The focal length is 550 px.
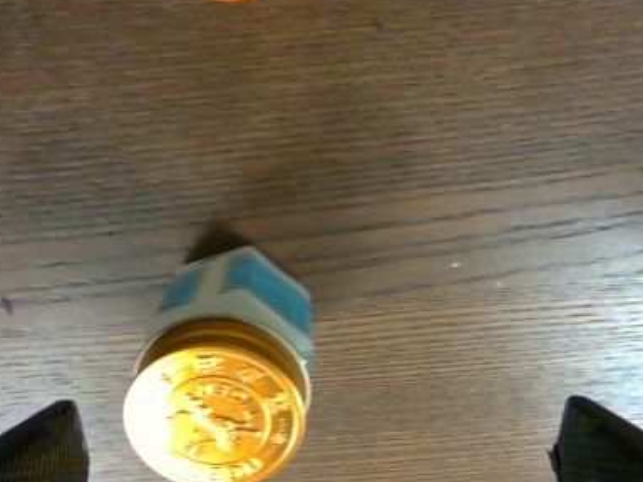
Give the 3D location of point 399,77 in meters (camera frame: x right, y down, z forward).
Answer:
(0.020, -0.043, 0.142)

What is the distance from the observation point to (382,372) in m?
0.175

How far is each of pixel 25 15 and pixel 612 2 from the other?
0.488 ft

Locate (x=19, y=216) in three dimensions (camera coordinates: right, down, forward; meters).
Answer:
(-0.085, -0.007, 0.153)

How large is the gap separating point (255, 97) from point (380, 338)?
82 millimetres

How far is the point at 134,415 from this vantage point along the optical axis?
11.6cm

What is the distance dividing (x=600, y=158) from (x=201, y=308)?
0.380 feet

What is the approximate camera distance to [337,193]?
0.503 feet

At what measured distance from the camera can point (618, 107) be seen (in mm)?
146

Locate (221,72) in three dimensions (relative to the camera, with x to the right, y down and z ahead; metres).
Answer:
(-0.026, -0.044, 0.140)

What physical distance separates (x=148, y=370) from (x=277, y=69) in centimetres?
8.0

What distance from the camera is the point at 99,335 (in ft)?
0.550

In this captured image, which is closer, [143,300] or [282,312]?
[282,312]

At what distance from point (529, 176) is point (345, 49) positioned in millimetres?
63

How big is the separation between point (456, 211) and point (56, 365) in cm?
13.2

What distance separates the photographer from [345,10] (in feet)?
0.446

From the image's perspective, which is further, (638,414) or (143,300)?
(638,414)

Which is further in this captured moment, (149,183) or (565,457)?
(149,183)

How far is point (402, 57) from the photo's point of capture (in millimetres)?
140

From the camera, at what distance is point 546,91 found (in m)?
0.144

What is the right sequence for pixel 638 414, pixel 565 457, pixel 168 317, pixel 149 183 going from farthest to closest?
pixel 638 414
pixel 149 183
pixel 168 317
pixel 565 457

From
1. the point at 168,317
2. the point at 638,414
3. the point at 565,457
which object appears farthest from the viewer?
the point at 638,414

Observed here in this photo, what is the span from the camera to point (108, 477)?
0.617ft
